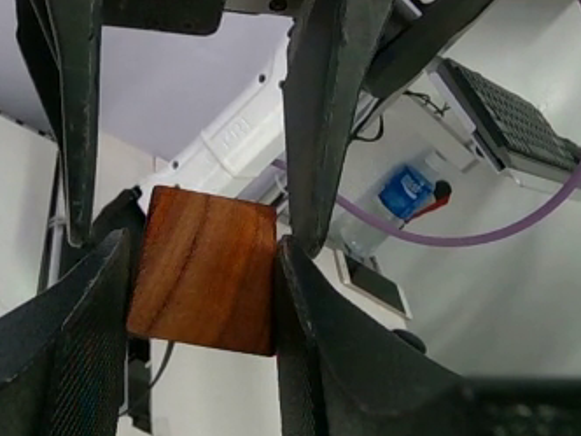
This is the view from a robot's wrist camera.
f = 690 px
**Which sits further from the lens, the surface at x=387, y=249 or the surface at x=156, y=298? Return JSON.**
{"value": "surface at x=387, y=249"}

**How far away from the viewer does the surface at x=186, y=200 sit? Report lengths in feet. Return JSON.**
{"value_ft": 0.5}

**Is the surface at x=469, y=268 less than 10ft out from the lens? Return JSON.**
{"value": true}

**What's the z-distance of the surface at x=471, y=195 from the camera? Report lengths in feet. Return JSON.**
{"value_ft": 4.2}

**How far from the camera would you say the surface at x=471, y=331 is? Report lengths in feet. Return JSON.**
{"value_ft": 5.3}

